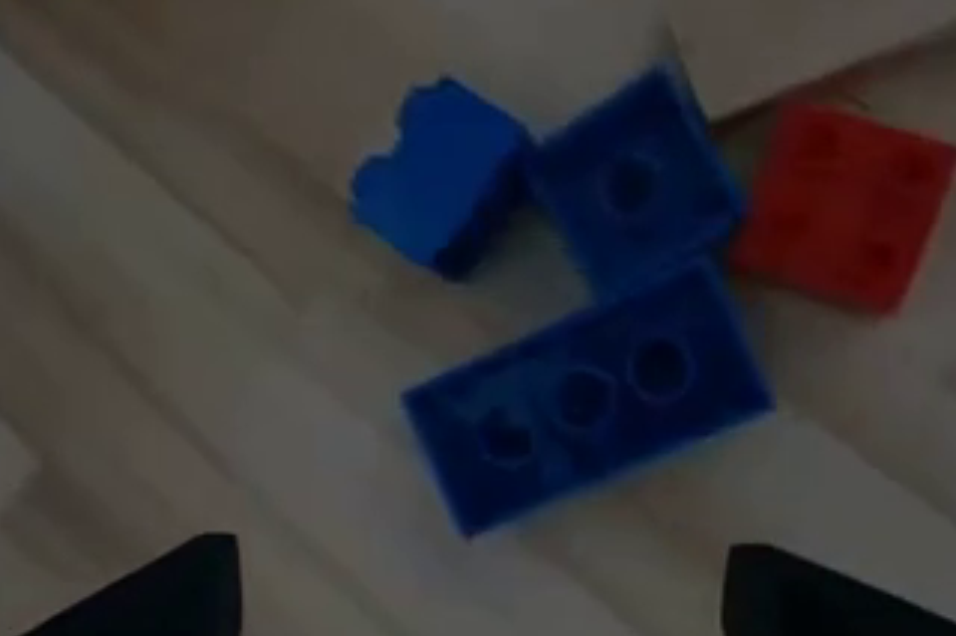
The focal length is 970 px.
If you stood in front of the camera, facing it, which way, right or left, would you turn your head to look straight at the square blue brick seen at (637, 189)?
Left.

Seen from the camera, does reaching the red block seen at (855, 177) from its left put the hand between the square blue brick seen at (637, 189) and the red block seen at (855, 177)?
Yes.

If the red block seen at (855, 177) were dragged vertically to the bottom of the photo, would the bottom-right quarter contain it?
Yes.

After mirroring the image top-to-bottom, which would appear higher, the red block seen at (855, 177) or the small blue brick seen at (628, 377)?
The small blue brick.

